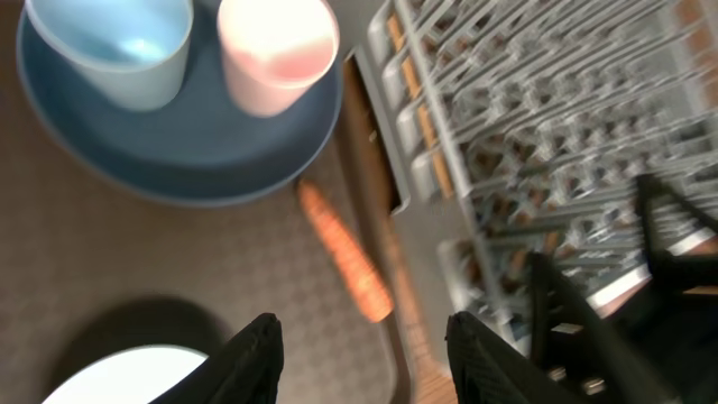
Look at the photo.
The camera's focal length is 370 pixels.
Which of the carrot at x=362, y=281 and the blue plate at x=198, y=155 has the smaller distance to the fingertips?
carrot
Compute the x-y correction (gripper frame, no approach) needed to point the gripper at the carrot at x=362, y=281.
right by 0.1 inches, down by 4.6 inches
